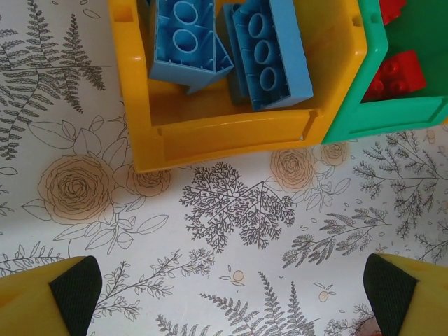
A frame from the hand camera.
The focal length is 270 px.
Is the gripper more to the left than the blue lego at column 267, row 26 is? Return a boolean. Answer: true
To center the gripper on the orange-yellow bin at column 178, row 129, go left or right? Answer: left
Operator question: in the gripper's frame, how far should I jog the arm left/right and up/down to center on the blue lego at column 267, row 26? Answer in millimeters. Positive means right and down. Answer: [21, -77]
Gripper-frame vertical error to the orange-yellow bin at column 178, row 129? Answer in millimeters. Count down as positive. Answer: -30
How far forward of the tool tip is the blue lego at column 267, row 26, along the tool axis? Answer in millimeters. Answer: 102
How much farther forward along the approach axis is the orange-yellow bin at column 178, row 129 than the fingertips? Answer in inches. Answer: 2.4
